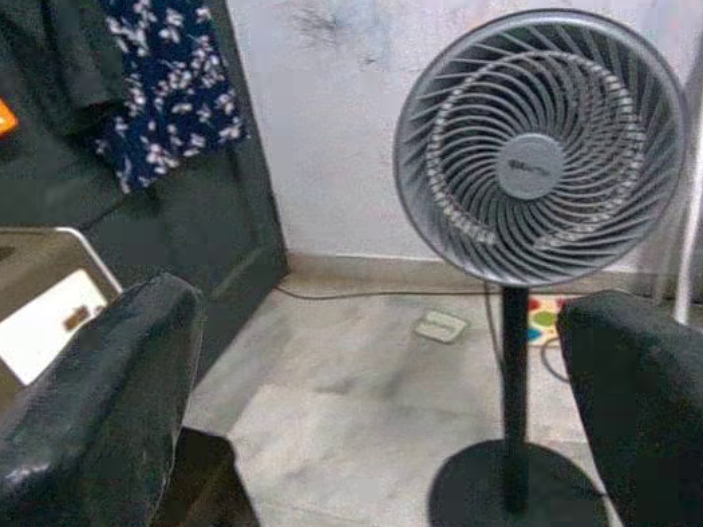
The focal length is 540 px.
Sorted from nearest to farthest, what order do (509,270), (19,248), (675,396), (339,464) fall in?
(675,396), (19,248), (509,270), (339,464)

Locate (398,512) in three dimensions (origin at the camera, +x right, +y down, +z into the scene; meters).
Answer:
(0.082, 0.440, 0.950)

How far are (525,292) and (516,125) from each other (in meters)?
0.266

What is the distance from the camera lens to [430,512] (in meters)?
0.919

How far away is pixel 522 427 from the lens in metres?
0.809

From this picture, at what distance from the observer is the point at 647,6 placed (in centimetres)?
108.3

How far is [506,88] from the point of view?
1.683 feet

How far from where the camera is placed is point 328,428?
3.719 feet

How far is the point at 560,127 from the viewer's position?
0.513 meters

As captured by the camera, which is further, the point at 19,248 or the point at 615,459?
the point at 19,248

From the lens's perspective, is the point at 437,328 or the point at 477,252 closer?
the point at 477,252

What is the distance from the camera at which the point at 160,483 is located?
0.078 metres

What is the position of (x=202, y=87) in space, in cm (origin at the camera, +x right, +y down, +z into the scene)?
(-31.8, -37.5, 117.0)

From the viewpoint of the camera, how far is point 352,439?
1100 mm

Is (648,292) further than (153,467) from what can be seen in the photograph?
Yes

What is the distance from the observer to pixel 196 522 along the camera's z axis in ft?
1.779

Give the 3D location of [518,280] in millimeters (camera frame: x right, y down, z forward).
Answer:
(172, 18, 569)

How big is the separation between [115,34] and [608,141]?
86.1 centimetres

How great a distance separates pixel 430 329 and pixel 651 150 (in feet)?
2.952

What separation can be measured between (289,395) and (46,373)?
1.209m

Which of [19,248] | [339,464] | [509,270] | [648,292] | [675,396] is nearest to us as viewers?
[675,396]

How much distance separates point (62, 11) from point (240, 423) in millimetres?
837

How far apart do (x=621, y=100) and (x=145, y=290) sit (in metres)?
0.513
